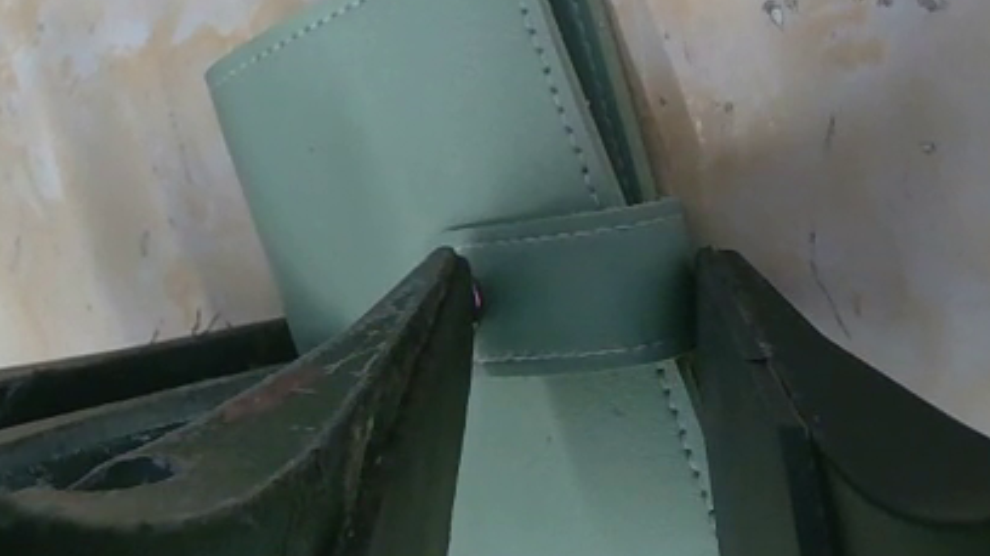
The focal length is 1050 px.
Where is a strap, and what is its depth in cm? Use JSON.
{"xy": [578, 273], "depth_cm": 14.7}
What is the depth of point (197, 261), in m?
0.227
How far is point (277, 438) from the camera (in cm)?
8.2
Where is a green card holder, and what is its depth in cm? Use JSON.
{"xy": [428, 115], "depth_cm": 16.2}
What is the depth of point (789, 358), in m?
0.100
